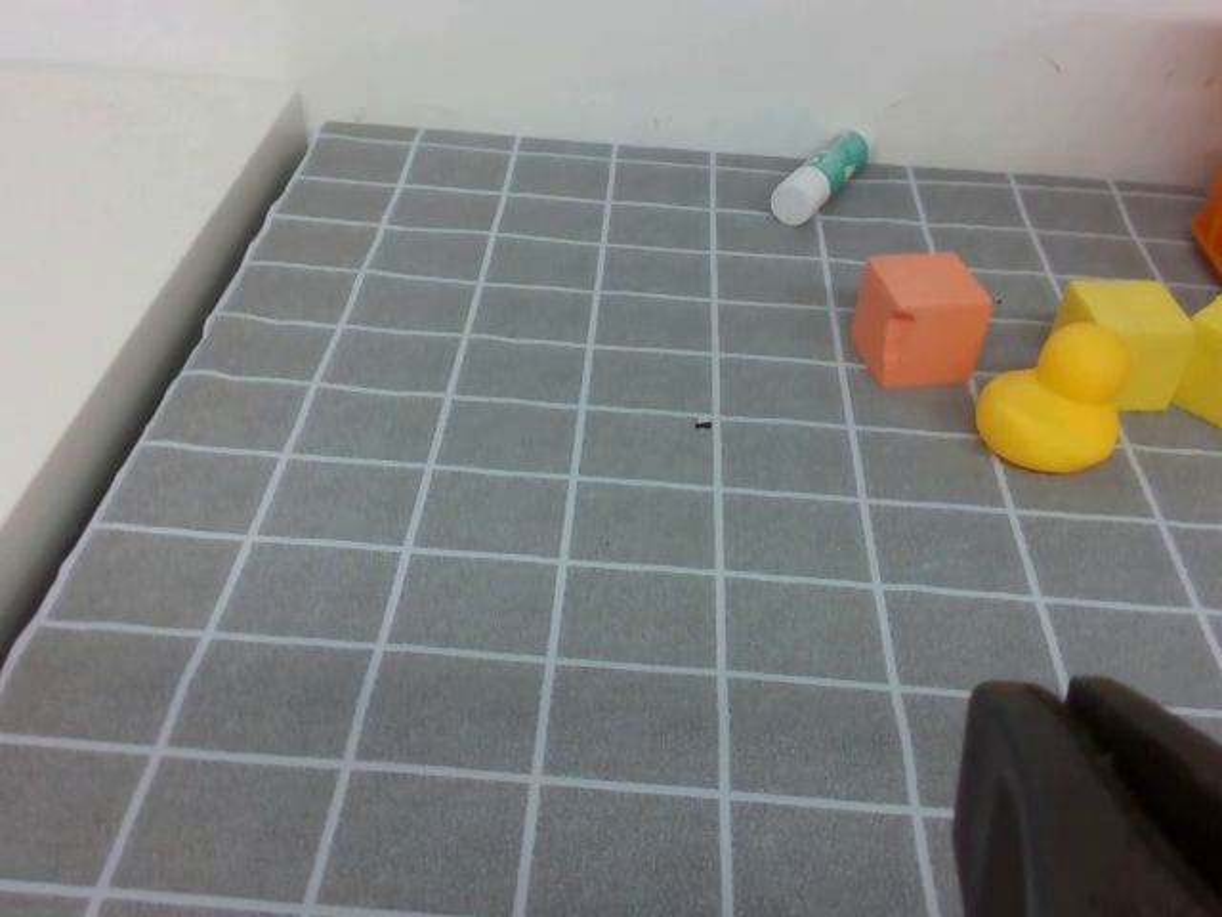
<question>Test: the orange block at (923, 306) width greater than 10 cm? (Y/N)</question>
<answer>N</answer>
